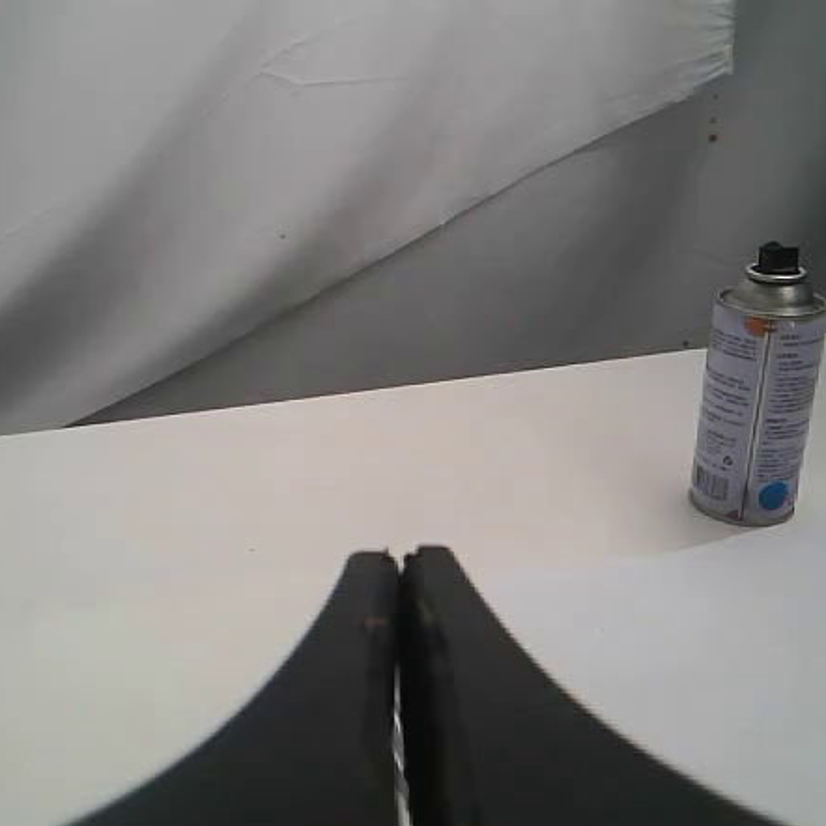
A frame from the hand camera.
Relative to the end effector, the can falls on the right.
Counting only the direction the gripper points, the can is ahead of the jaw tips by 375 mm.
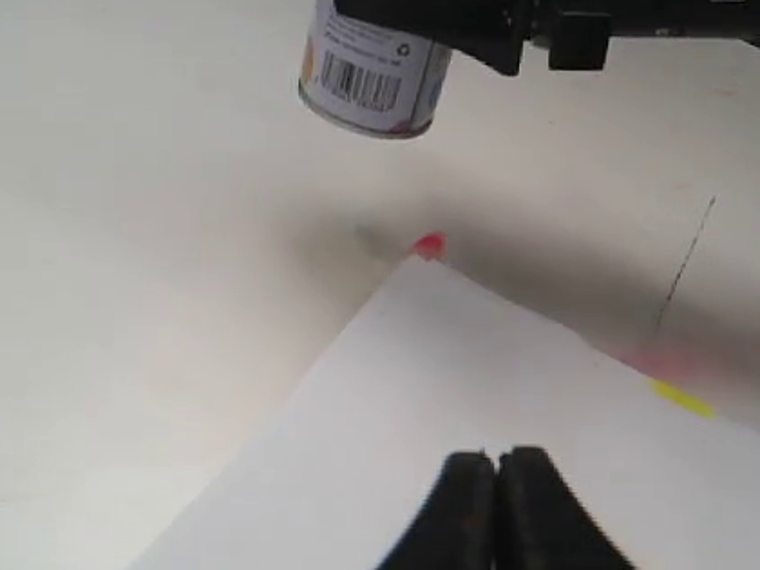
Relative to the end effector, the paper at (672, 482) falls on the right.
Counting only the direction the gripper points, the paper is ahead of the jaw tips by 230 mm.
